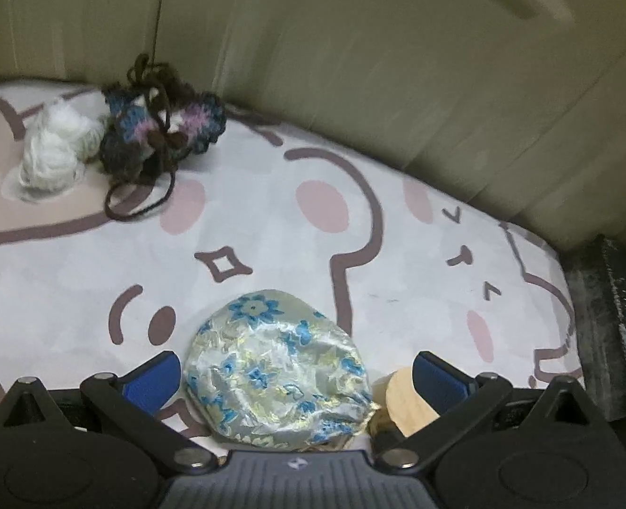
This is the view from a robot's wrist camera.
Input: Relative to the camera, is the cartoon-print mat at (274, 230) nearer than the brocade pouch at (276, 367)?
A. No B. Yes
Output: A.
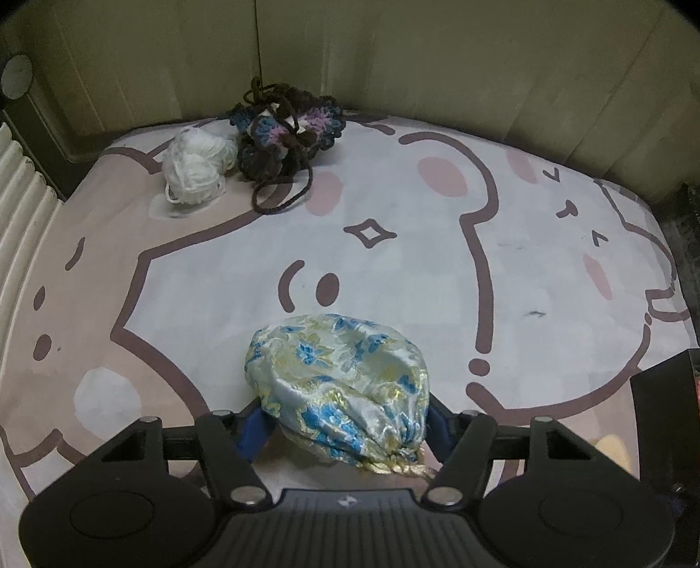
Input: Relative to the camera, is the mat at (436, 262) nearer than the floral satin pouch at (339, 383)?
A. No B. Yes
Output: A.
